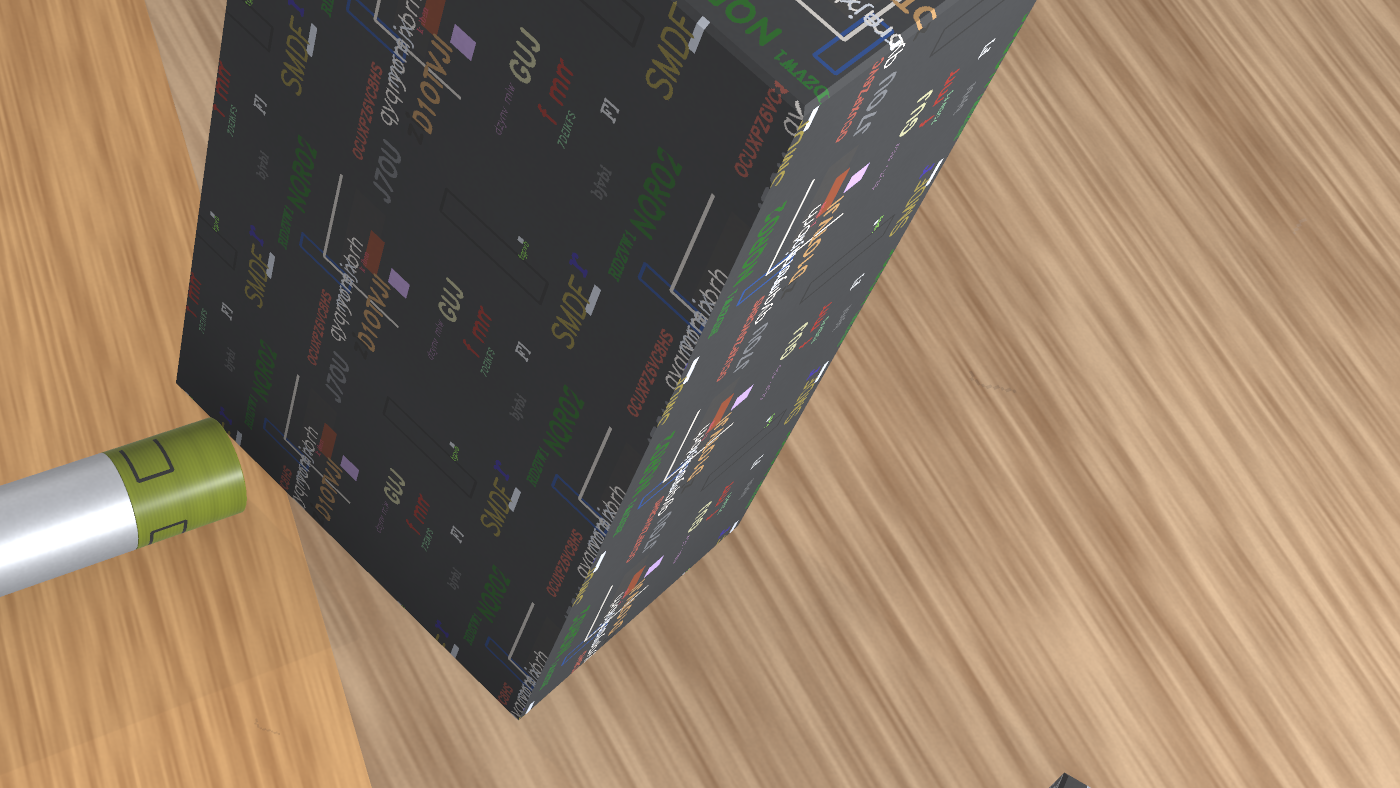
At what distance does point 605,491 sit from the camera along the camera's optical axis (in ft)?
1.140

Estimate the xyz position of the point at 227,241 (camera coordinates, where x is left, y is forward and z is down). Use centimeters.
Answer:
(8.0, 38.5, -2.6)

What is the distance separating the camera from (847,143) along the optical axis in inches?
11.63

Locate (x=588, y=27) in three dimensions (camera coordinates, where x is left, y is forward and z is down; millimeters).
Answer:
(14, 288, -46)

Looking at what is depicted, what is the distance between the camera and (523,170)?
0.315 meters

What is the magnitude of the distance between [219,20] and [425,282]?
6.18 inches

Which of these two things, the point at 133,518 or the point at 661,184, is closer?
the point at 661,184

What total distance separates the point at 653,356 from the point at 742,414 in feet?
0.176

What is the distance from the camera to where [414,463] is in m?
0.384

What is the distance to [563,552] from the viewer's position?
367mm

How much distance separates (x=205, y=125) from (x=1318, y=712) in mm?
255

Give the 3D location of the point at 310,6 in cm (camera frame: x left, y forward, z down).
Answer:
(5.6, 32.8, -5.6)

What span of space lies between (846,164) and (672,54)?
0.035 meters

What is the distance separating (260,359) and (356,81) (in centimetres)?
8.5

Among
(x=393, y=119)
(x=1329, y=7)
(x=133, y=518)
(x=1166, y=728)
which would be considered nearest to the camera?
(x=393, y=119)

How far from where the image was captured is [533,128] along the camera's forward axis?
12.12 inches

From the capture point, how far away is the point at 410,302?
1.166ft

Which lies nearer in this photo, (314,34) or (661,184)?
(661,184)

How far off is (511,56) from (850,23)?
0.049 m

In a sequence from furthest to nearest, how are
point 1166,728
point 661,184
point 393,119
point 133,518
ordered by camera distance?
1. point 1166,728
2. point 133,518
3. point 393,119
4. point 661,184

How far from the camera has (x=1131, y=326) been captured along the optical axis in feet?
1.646

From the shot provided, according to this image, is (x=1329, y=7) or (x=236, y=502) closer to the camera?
(x=236, y=502)

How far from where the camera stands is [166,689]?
0.399m
